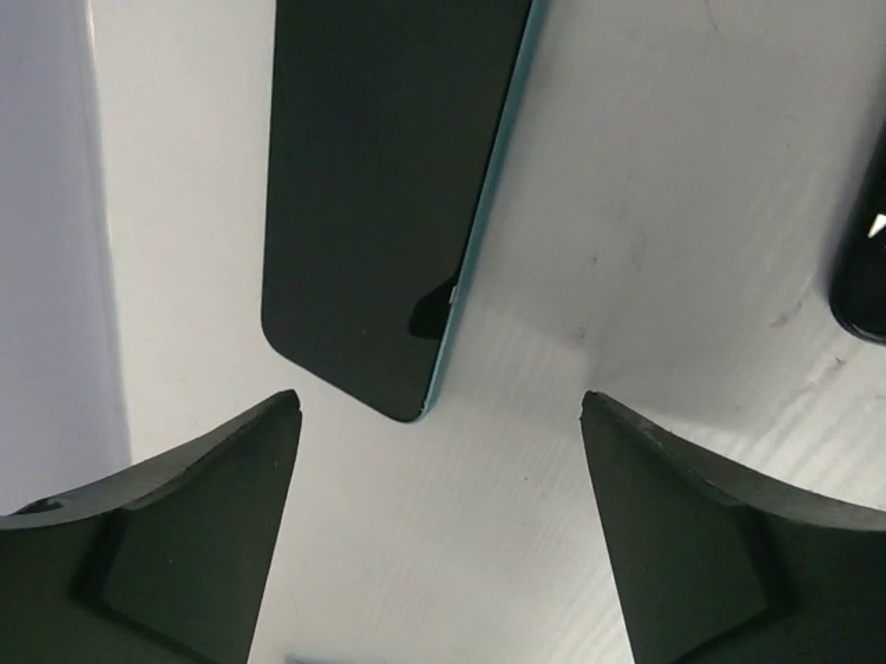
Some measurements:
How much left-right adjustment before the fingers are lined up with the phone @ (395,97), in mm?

12 millimetres left

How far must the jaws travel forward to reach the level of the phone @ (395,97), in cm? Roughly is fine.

6 centimetres

